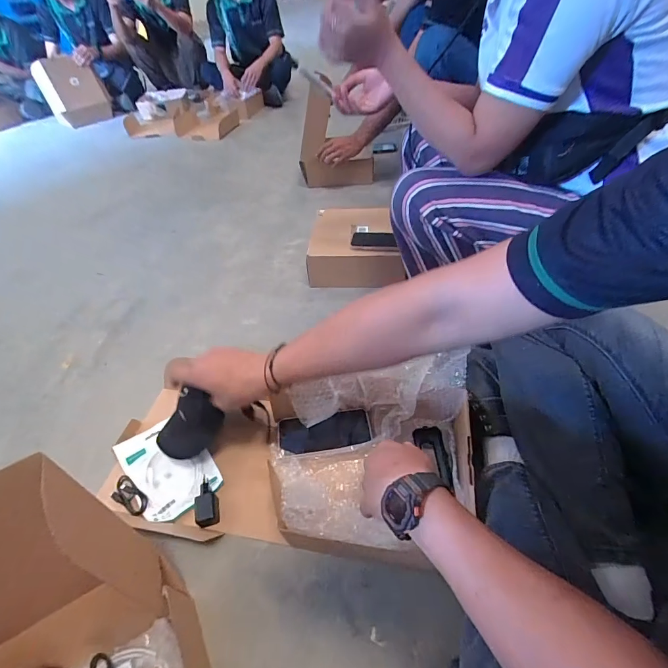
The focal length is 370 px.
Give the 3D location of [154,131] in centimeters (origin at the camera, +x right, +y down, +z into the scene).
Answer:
(-96.7, -108.7, 200.4)

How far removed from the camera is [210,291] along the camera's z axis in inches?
40.99

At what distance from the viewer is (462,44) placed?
73.1 centimetres

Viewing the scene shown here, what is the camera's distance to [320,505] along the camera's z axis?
1.876ft

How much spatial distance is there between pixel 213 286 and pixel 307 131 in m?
0.69

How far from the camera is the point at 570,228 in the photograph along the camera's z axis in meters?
0.29

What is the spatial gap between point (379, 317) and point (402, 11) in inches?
60.73

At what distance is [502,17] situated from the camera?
2.032 feet

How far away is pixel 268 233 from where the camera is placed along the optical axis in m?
1.21

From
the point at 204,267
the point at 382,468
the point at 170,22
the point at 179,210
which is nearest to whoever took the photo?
the point at 382,468

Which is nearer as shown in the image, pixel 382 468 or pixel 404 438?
pixel 382 468

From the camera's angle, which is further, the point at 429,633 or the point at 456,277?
the point at 429,633

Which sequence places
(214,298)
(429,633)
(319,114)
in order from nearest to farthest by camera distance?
(429,633) < (214,298) < (319,114)

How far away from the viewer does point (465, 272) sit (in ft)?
1.18

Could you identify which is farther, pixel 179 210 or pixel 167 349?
pixel 179 210

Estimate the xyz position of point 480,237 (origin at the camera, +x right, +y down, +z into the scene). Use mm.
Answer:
(269, -177, 685)

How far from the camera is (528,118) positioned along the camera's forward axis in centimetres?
57.2

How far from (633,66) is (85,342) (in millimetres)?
1164

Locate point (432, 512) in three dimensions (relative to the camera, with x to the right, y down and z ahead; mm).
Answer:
(95, 171, 356)

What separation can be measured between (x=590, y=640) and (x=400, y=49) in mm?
1034

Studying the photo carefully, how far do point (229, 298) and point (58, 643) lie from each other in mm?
741

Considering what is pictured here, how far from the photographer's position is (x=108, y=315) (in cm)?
96.3
